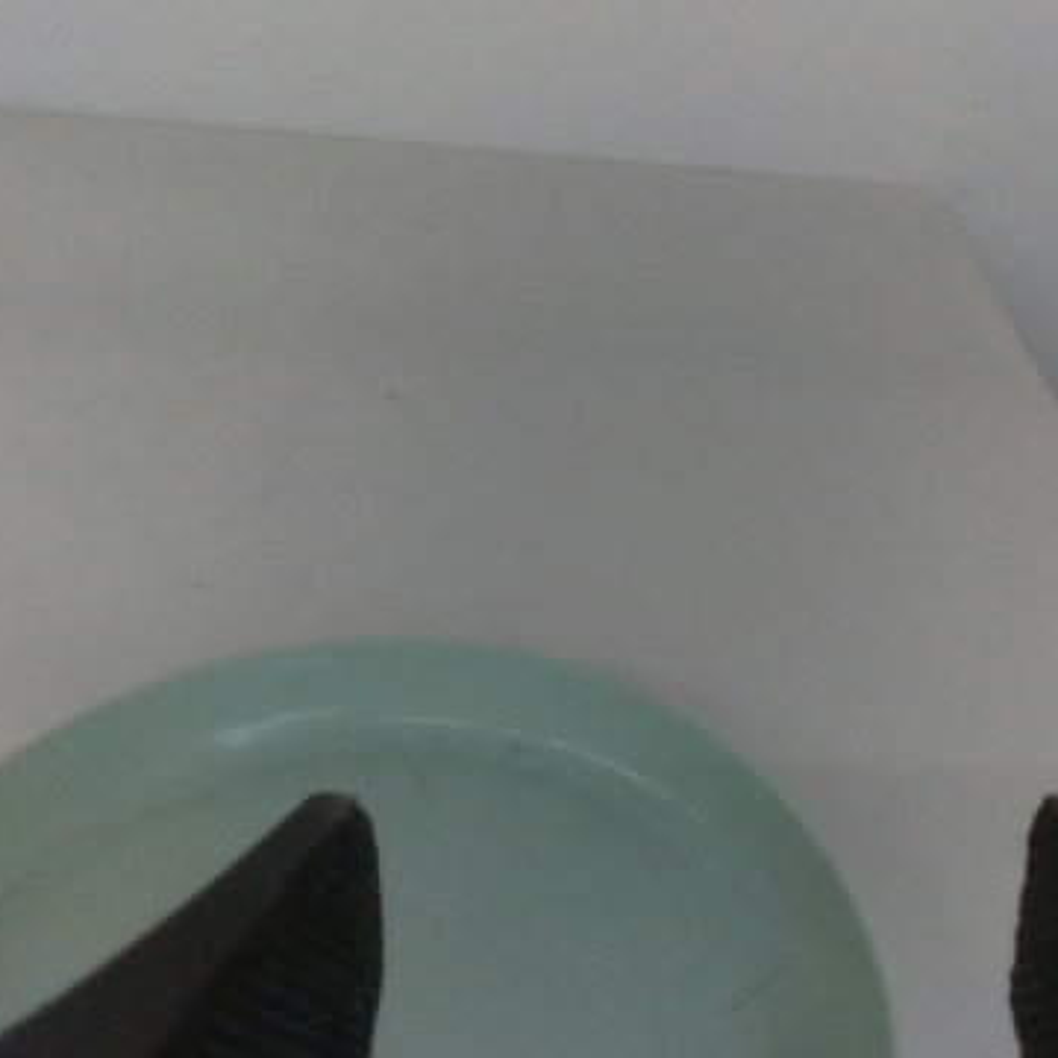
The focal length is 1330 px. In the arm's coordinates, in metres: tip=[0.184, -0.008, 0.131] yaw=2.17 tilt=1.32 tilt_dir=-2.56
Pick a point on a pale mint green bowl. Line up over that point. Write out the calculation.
Pale mint green bowl: at (621, 921)
Spot straight below the gripper: below the image
Error right in the image ≈ 0.001 m
Error up in the image ≈ 0.092 m
Image right, in the arm's axes = (cos(yaw), sin(yaw)) = (cos(2.17), sin(2.17)) = (-0.564, 0.826)
Image up, in the arm's axes = (-sin(yaw), cos(yaw)) = (-0.826, -0.564)
Move = error right × image right + error up × image up = 0.001 × (-0.564, 0.826) + 0.092 × (-0.826, -0.564) = (-0.077, -0.051) m
Target = tip + move = (0.184, -0.008) + (-0.077, -0.051) = (0.107, -0.059) m
Length of the move = √((-0.077)² + (-0.051)²) = 0.092 m
Lined up already (within 0.02 m)? 0.092 ≥ 0.02, so no
